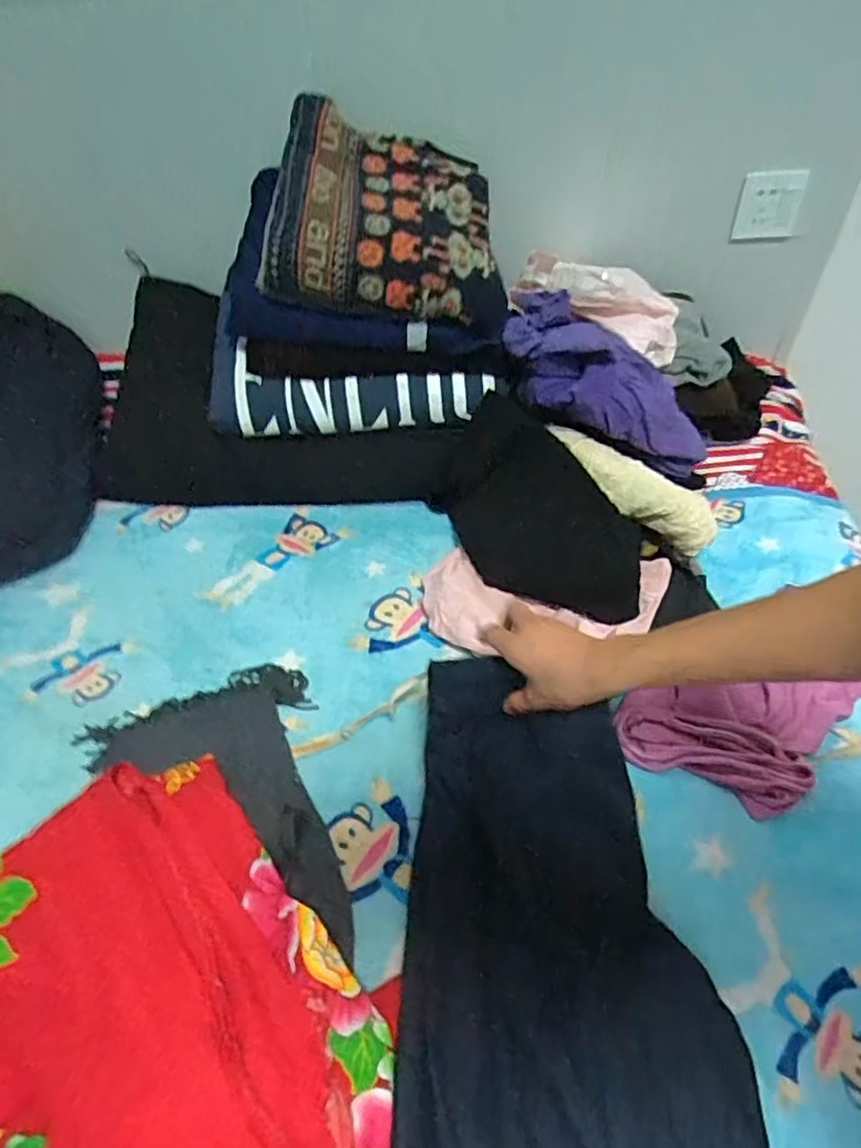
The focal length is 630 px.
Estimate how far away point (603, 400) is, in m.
0.767
